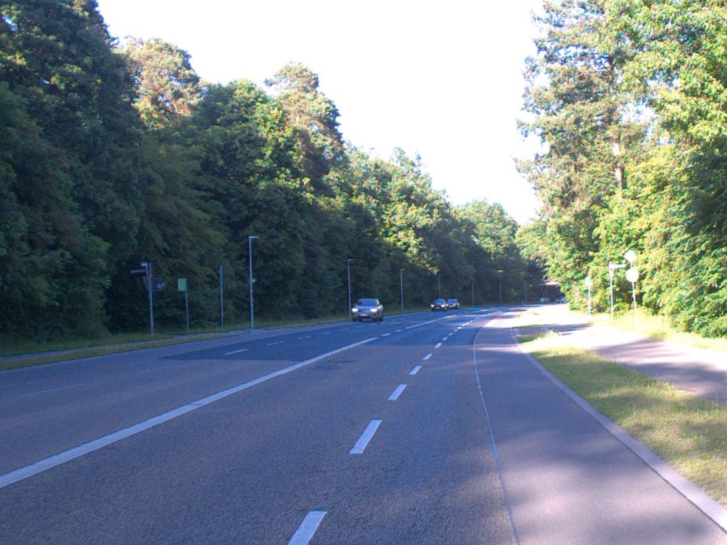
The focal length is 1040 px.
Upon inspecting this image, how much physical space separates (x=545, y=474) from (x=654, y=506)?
5.22ft

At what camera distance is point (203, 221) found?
5988 centimetres

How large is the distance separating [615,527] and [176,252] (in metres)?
54.6

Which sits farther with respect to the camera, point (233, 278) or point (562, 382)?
point (233, 278)

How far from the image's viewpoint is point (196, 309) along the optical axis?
198 feet

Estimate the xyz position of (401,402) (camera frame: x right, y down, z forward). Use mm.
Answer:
(603, 1962, 16472)

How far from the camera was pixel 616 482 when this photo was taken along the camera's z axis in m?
9.09

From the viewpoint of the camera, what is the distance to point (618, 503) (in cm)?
809

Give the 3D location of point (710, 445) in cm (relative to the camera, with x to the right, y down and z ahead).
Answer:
(377, 179, 1094)

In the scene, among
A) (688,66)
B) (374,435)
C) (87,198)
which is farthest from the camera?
(87,198)

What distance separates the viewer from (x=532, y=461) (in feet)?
33.6

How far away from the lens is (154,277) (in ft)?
190

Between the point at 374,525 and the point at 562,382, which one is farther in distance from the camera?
the point at 562,382

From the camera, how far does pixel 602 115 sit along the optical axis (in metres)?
71.9

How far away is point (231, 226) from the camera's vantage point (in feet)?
238

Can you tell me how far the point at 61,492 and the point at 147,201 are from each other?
4892cm

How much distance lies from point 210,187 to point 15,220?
119 ft

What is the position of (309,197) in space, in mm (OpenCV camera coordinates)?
(-3738, -5014, 73450)

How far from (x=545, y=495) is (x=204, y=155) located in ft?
184

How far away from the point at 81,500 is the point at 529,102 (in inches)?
2592

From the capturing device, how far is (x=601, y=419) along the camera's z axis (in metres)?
14.2

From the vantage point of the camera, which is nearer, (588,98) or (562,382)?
(562,382)

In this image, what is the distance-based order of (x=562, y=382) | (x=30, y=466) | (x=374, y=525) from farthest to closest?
(x=562, y=382)
(x=30, y=466)
(x=374, y=525)
